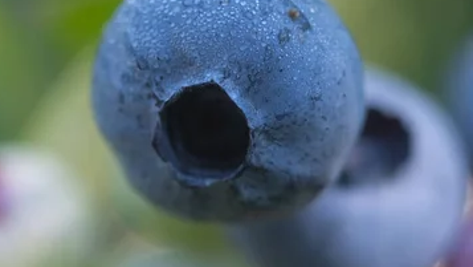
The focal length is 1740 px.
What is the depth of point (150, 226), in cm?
13.9
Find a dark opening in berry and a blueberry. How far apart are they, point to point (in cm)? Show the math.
Dark opening in berry: pixel (203, 134), depth ≈ 9.5 cm
Blueberry: pixel (228, 87), depth ≈ 9.1 cm
Gap in the image plane ≈ 0.3 cm
Depth gap = 9.5 − 9.1 = 0.4 cm
Distance = √(gap in the image plane² + depth gap²) = √(0.3² + 0.4²) = 0.5 cm
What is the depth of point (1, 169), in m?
0.14
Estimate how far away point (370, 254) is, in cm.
11.4
